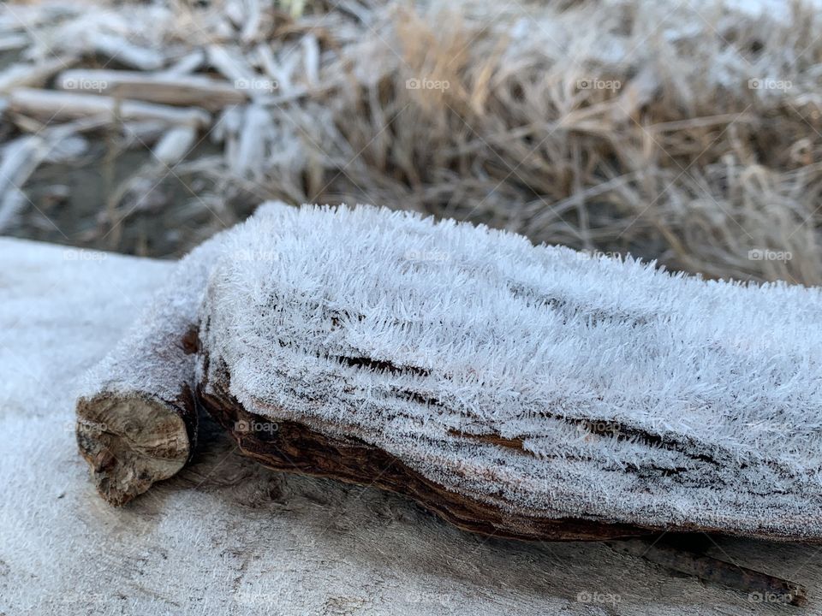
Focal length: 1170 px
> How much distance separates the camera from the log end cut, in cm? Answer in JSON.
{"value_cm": 42.2}
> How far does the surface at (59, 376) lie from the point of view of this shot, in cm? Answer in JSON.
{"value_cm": 50.2}
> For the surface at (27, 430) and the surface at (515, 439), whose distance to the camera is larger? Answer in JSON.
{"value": "surface at (27, 430)"}
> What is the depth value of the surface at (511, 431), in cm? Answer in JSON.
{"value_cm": 37.6}
